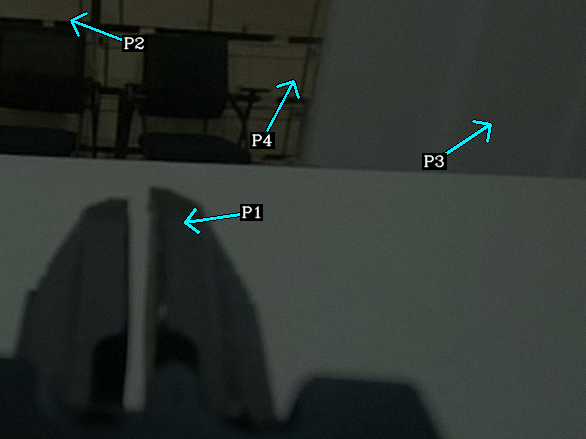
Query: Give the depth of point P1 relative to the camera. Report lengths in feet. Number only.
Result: 0.3
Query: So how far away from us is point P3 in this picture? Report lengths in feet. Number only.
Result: 9.2
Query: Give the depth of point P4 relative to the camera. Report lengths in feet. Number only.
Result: 9.9
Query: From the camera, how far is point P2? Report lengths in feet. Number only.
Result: 9.3
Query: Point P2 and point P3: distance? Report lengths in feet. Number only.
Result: 6.6
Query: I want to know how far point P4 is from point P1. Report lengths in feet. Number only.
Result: 9.8
